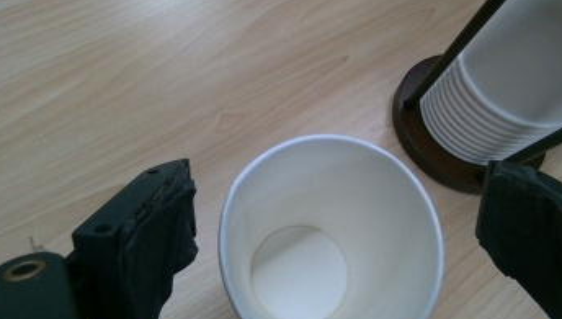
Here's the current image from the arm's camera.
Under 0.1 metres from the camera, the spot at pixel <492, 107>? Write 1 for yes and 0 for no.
0
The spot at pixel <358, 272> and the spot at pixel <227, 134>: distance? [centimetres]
11.5 centimetres
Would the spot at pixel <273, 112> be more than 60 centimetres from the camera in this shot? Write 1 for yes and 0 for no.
0
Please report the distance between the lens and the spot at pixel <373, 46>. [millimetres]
271 millimetres
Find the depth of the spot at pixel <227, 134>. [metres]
0.228 metres
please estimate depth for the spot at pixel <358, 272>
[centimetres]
17.9 centimetres
